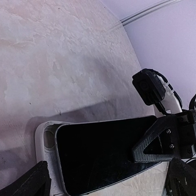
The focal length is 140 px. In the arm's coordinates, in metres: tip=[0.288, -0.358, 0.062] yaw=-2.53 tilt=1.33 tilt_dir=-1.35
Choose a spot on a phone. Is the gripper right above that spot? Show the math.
Phone: at (99, 151)
Where the gripper would land: (70, 172)
Error right in the picture ≈ 0.021 m
Error up in the picture ≈ 0.023 m
Picture right, in the arm's axes = (cos(yaw), sin(yaw)) = (cos(-2.53), sin(-2.53)) = (-0.819, -0.574)
Picture up, in the arm's axes = (-sin(yaw), cos(yaw)) = (0.574, -0.819)
Move = error right · picture right + error up · picture up = 0.021 · (-0.819, -0.574) + 0.023 · (0.574, -0.819) = (-0.004, -0.031) m
Goal = tip + move = (0.288, -0.358) + (-0.004, -0.031) = (0.284, -0.389) m
Length of the move = √((-0.004)² + (-0.031)²) = 0.031 m
Lined up (within 0.02 m)? 0.031 ≥ 0.02, so no
